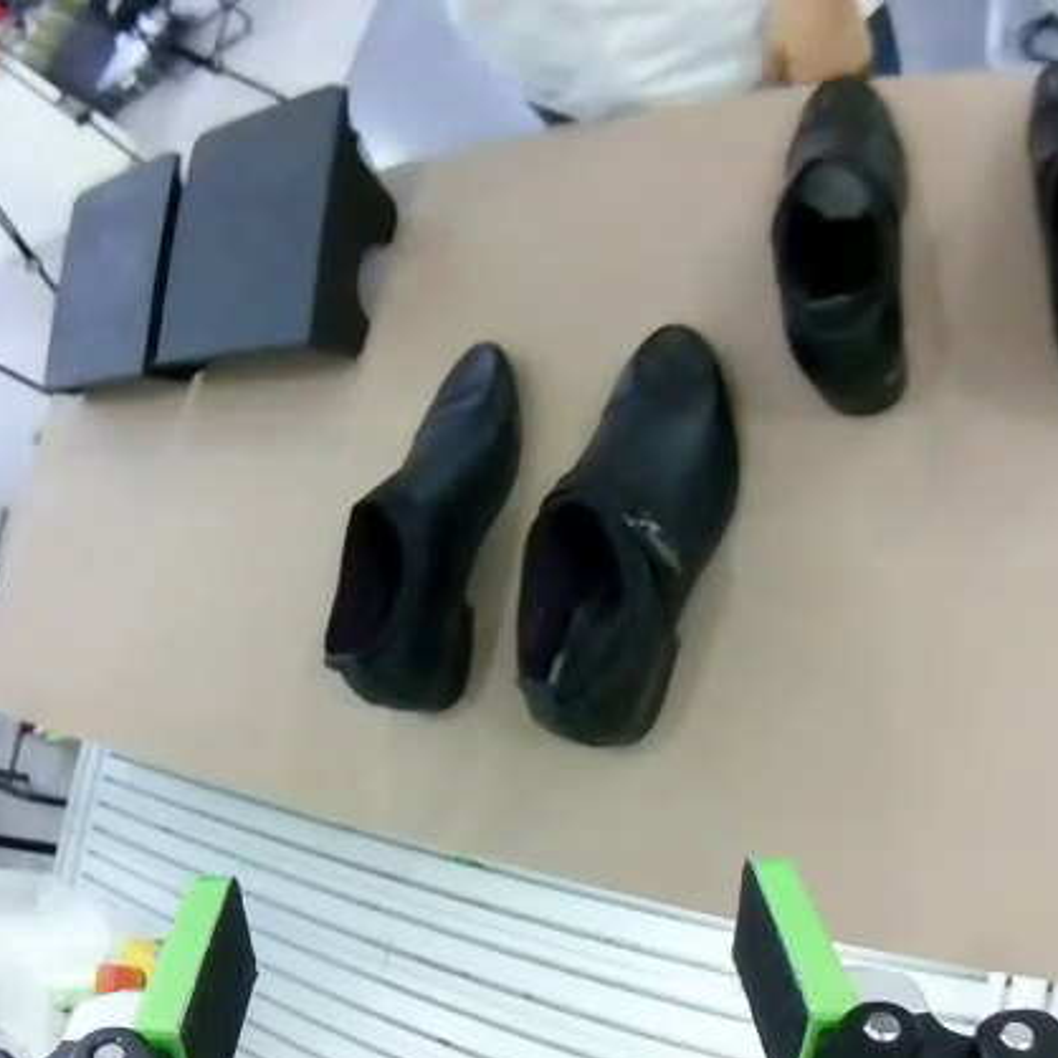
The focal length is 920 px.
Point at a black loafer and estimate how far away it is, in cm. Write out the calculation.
Pixel: (403, 618)
Opposite edges: (357, 506), (483, 536)
Apparent size = sqrt((483 - 357)**2 + (536 - 506)**2) = 130 px
Real size ~ 8.4 cm
Distance from the camera = focal length * real size / apparent size = 920 * 8.4 / 130 = 59.4 cm
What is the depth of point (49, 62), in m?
2.99
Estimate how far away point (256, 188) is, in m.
0.75
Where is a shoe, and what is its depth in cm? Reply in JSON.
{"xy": [621, 542], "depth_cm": 47.8}
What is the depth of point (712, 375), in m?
0.54
